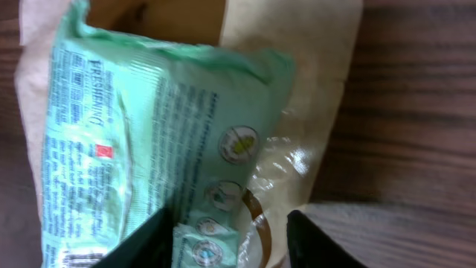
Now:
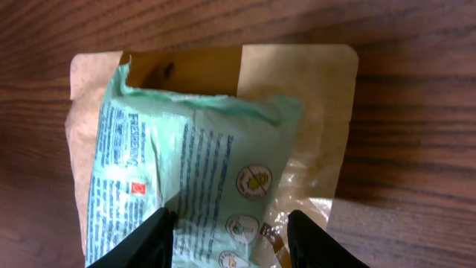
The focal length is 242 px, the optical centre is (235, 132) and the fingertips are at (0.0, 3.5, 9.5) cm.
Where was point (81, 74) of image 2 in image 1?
[34, 15]
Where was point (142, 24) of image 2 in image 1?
out of view
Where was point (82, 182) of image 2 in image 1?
[35, 140]
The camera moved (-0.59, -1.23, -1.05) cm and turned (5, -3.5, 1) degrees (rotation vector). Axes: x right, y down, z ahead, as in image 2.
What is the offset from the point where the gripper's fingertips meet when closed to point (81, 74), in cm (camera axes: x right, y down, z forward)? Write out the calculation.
In image 1: (34, 15)
Lens distortion: small
Without the rotation = (34, 15) rotated by (-5, 3.5, -1) degrees = (63, 48)
Shift in y = 48 - 74 = -26 px
Pixels from centre = 48 - 132 = -84 px
Depth = (focal length · move down - pixels from centre · move ahead) / shift = (242 · (-1.23) - (-84) · (-1.05)) / (-26) = (-297.66 - 88.2) / (-26) = -385.86 / (-26) = 14.8 cm
Right of the camera ≈ -9.6 cm
Down from the camera ≈ -3.6 cm
From the fingertips = (right, down, depth) - fingertips = (-9.6, -3.6, 14.8) - (0.0, 3.5, 9.5) = (-9.6, -7.1, 5.3) cm
Between the fingers? no
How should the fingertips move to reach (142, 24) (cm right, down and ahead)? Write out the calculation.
In image 1: out of view, so can't triangulate
Estimated depth ≈ 12.1 cm
Right of the camera = (x - centre x) · depth / focal length = (142 - 235) · 12.1 / 242 = -4.6 cm
Down from the camera = (y - centre y) · depth / focal length = (24 - 132) · 12.1 / 242 = -5.4 cm
From the fingertips = (right, down, depth) - fingertips = (-4.6, -5.4, 12.1) - (0.0, 3.5, 9.5) = (-4.6, -8.9, 2.6) cm
Between the fingers? no
